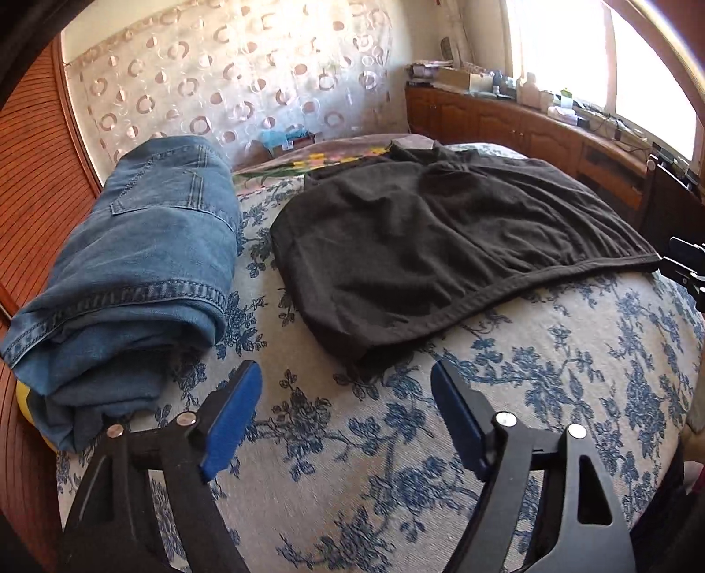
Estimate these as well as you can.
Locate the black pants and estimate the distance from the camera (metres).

(x=419, y=247), 0.188 m

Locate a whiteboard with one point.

Not in the image

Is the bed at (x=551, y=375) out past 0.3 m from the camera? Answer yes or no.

No

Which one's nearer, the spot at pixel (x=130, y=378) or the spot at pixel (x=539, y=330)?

spot at pixel (x=130, y=378)

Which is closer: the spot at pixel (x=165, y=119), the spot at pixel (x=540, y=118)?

spot at pixel (x=540, y=118)

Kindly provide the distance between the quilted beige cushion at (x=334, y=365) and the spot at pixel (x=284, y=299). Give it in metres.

Not in this picture

